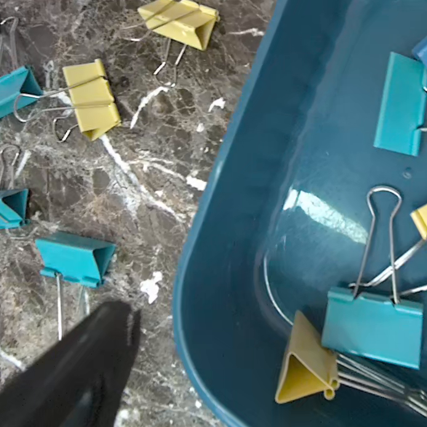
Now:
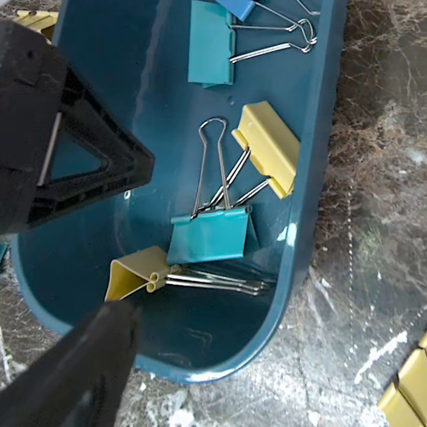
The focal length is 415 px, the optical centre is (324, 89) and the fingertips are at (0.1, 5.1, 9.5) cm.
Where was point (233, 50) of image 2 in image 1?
[423, 117]
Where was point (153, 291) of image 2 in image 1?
[330, 398]
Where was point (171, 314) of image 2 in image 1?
[337, 418]
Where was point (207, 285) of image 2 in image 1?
[372, 390]
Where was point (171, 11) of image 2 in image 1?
[352, 50]
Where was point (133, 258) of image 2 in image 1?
[302, 344]
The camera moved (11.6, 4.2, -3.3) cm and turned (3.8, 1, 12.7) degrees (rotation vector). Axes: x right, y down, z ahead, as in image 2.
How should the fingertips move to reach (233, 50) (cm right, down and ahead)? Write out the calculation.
In image 1: (423, 117)
Lens distortion: small
Corrected for the turn = (423, 117) rotated by (-3.8, -1, -12.7) degrees = (423, 123)
Shift in x = 423 − 233 = 190 px
Pixels from centre = 423 − 324 = 99 px
Depth = (focal length × move right − pixels from centre × move ahead) ÷ shift = (415 × 11.6 − 99 × (-3.3)) ÷ 190 = (4814 − (-326.7)) ÷ 190 = 5140.7 ÷ 190 = 27.1 cm
Right of the camera ≈ -6.0 cm
Down from the camera ≈ -2.4 cm
Offset = (right, down, depth) − fingertips = (-6.0, -2.4, 27.1) − (0.1, 5.1, 9.5) = (-6.1, -7.5, 17.6) cm
Between the fingers? no
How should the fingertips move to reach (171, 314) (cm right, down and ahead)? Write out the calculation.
In image 1: (337, 418)
Lens distortion: small
Corrected for the turn = (337, 418) rotated by (-3.8, -1, -12.7) degrees = (409, 453)
Shift in x = 409 − 171 = 238 px
Pixels from centre = 409 − 324 = 85 px
Depth = (focal length × move right − pixels from centre × move ahead) ÷ shift = (415 × 11.6 − 85 × (-3.3)) ÷ 238 = (4814 − (-280.5)) ÷ 238 = 5094.5 ÷ 238 = 21.4 cm
Right of the camera ≈ -7.9 cm
Down from the camera ≈ 10.8 cm
Offset = (right, down, depth) − fingertips = (-7.9, 10.8, 21.4) − (0.1, 5.1, 9.5) = (-8.0, 5.7, 11.9) cm
Between the fingers? no
